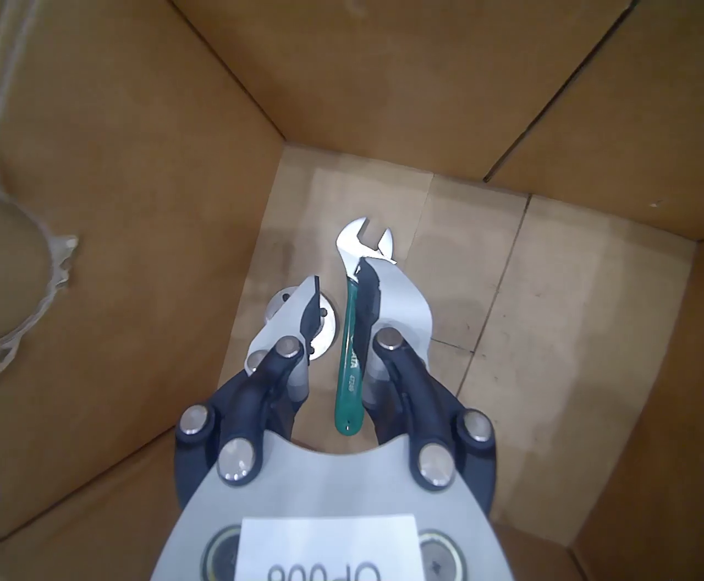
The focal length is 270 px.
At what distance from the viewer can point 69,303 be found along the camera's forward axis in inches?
3.71

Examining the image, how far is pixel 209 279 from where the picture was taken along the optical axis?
17.1 centimetres

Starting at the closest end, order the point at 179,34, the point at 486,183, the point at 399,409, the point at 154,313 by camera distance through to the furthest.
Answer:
the point at 399,409 → the point at 179,34 → the point at 154,313 → the point at 486,183

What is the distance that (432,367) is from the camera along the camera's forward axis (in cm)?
18.0

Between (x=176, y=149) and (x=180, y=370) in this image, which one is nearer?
(x=176, y=149)

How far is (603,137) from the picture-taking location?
93 mm

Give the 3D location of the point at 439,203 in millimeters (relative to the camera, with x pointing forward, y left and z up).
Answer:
(177, -67, 52)

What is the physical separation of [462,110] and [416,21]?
1.77 inches

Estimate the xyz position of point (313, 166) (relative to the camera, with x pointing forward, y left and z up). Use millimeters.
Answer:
(197, 22, 86)

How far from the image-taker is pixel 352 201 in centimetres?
19.1

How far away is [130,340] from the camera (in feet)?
0.418

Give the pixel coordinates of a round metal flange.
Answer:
(325,331)

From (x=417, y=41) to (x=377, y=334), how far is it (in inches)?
3.88

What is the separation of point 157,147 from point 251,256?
105mm

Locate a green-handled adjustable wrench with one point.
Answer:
(349, 362)

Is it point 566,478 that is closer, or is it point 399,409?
point 399,409

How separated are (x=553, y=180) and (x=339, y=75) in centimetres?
12.7

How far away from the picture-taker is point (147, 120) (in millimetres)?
101

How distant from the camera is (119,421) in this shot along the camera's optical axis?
0.437 feet
